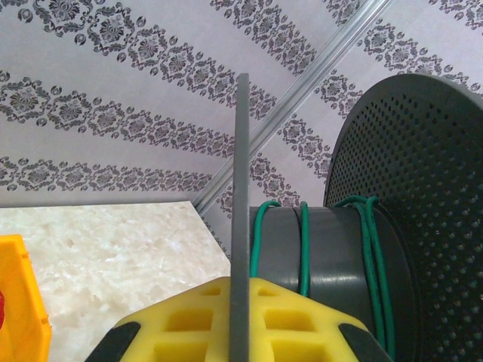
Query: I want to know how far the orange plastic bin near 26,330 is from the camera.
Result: 34.4 cm
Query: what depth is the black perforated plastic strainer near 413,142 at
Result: 11.1 cm
